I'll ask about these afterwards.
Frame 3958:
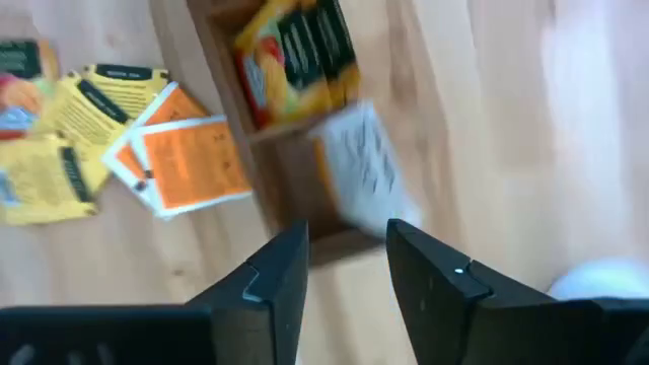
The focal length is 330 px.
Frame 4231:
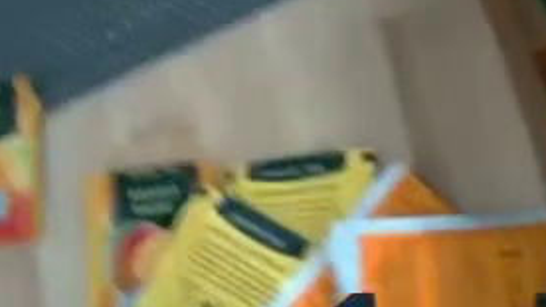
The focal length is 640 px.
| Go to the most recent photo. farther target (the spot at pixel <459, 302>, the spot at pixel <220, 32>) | The spot at pixel <220, 32> |
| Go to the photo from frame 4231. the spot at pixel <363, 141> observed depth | 256 millimeters |
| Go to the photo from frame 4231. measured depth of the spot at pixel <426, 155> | 243 millimeters |
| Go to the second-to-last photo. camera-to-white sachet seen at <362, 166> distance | 173 millimeters |
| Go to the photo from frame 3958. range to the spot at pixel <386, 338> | 261 millimeters |
